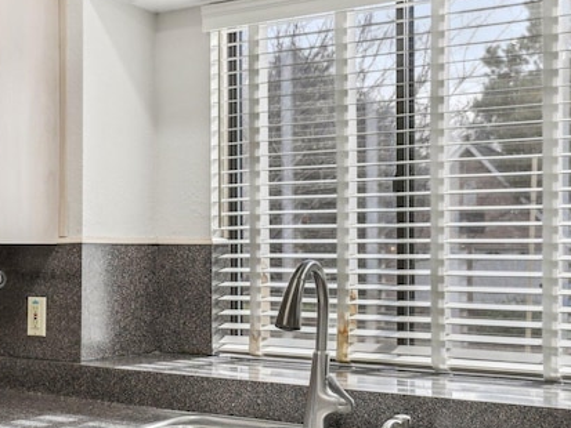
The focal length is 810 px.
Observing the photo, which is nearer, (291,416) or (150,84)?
(291,416)

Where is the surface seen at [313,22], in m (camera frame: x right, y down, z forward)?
(0.08, -0.57, 2.44)

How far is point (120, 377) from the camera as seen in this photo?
2260 mm

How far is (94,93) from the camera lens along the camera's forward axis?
2430 millimetres

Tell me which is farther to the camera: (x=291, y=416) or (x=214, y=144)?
(x=214, y=144)

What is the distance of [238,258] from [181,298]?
218 mm

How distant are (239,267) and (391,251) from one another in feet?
1.69

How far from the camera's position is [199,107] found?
258 cm

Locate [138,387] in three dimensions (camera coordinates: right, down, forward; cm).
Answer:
(-40, 47, 223)

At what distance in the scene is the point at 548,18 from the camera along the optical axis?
6.70 feet

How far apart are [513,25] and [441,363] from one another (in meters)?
0.91

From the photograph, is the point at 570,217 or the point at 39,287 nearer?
the point at 570,217

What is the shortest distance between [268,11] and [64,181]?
0.78 meters

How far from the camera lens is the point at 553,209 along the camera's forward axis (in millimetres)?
2020

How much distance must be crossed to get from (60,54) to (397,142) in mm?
1024

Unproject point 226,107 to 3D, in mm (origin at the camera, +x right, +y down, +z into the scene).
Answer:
(-186, -336, 2568)

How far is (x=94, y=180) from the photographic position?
2428 mm

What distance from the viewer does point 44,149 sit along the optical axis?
2.37m

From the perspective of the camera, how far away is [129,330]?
2.52 metres

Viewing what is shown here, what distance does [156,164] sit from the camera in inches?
104

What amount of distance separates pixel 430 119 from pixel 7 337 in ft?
4.67
